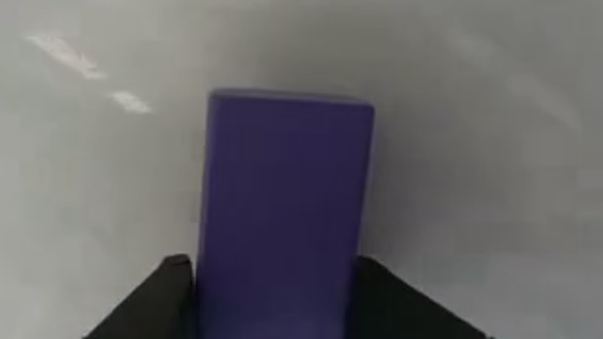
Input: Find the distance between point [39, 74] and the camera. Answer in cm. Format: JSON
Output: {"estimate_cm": 10.9}
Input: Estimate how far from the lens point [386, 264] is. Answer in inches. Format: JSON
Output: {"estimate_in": 4.4}
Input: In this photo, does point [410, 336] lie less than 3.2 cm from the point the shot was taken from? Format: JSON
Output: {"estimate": false}
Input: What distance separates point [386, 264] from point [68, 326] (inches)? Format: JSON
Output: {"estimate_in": 2.4}
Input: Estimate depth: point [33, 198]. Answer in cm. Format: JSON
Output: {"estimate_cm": 11.2}
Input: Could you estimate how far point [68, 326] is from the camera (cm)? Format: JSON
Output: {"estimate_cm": 11.6}
